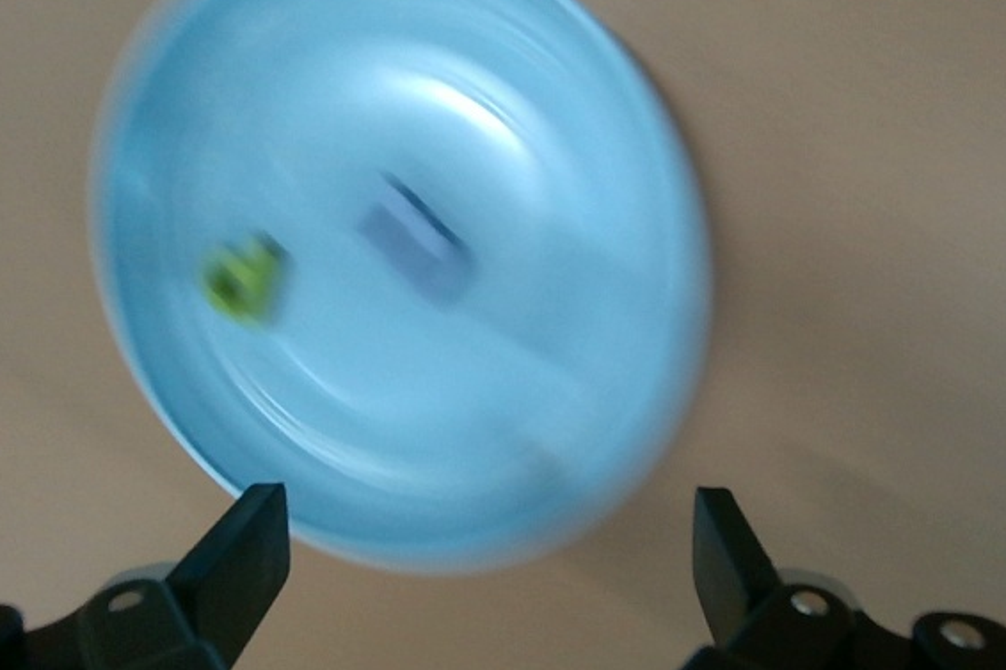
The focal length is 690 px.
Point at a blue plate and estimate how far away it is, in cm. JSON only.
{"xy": [404, 262], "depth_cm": 22.8}
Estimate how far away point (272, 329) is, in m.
0.247
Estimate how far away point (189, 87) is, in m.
0.224
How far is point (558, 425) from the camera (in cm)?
22.0
